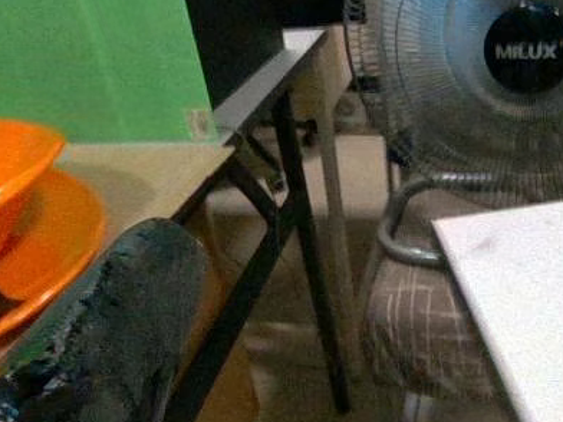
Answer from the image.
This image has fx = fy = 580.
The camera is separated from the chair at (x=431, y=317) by 25.1 inches.
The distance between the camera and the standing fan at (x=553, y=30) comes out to 22.4 inches.
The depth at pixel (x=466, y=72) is 25.7 inches.
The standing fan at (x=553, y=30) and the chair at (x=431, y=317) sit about 13.1 inches from each other.
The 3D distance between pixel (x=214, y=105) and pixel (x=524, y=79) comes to 13.2 inches.
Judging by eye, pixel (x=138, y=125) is 22.2 inches from the camera.
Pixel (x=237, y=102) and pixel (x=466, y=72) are 10.6 inches apart.
